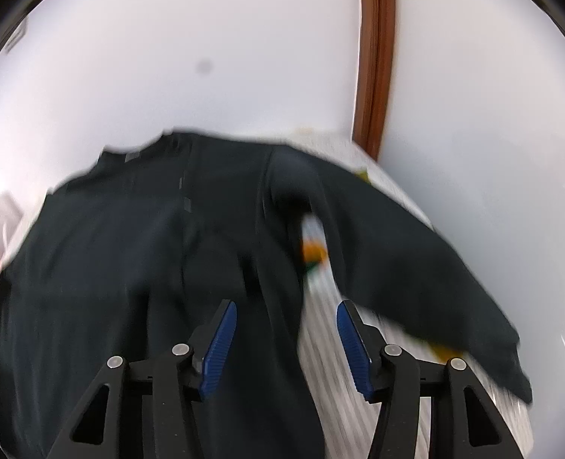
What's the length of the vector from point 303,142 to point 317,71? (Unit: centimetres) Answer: roughly 17.9 cm
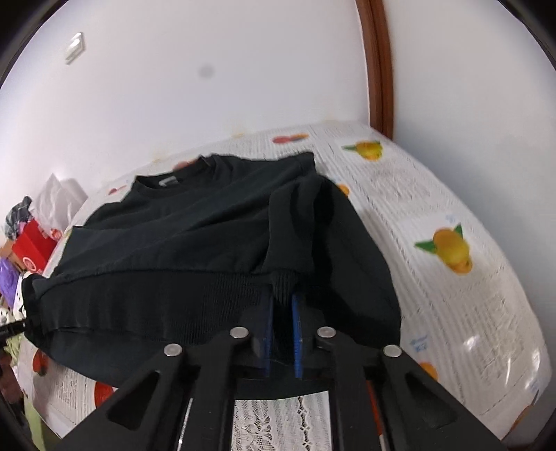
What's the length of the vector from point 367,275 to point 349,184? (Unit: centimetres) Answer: roughly 18.9 cm
